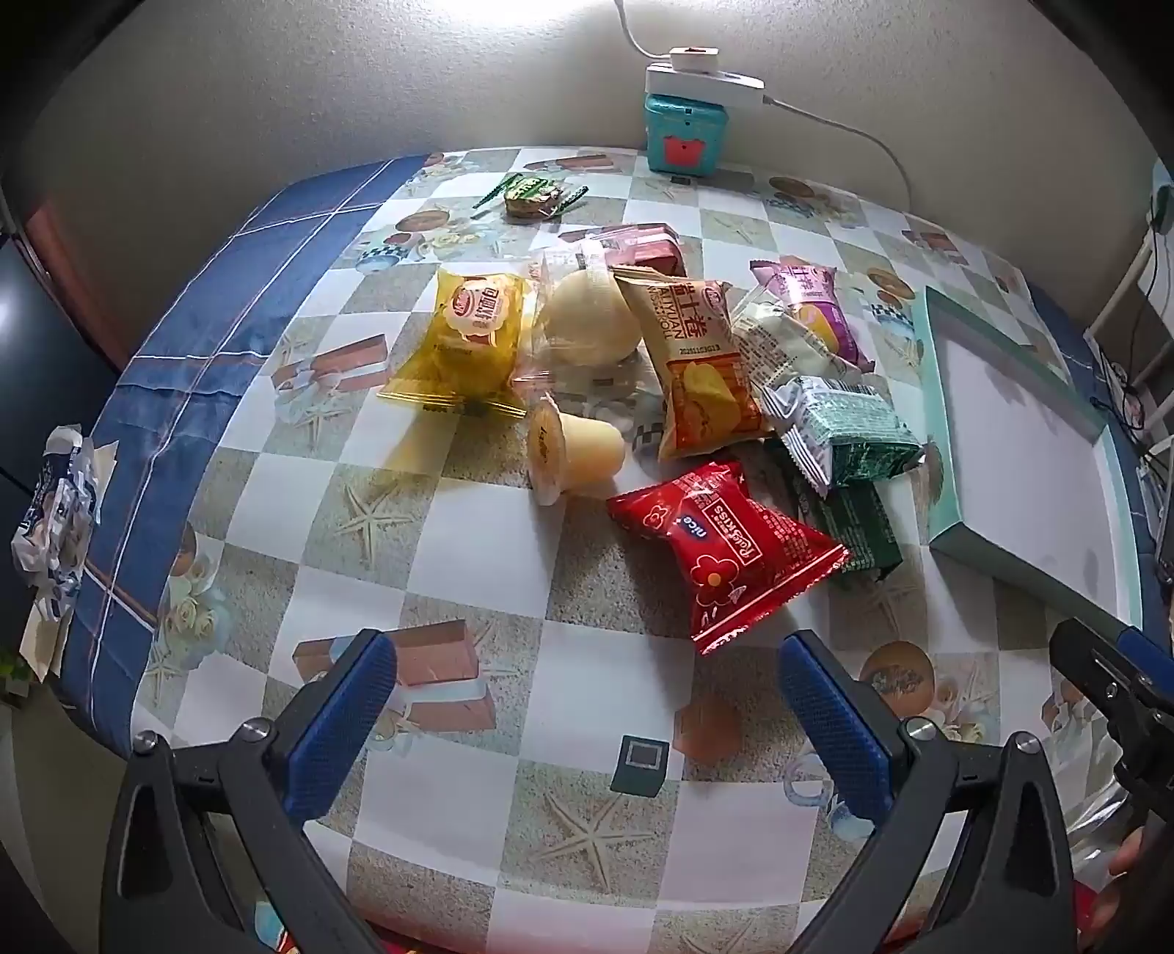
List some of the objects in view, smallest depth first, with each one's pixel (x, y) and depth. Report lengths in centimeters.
- red snack package: [741, 559], 15.7 cm
- dark green snack package: [854, 515], 18.2 cm
- yellow snack package: [684, 323], 20.3 cm
- yellow snack package: [466, 355], 21.0 cm
- purple snack package: [806, 290], 23.4 cm
- red snack package: [655, 246], 26.2 cm
- green wrapped candy: [525, 197], 31.3 cm
- teal plastic box: [685, 136], 32.8 cm

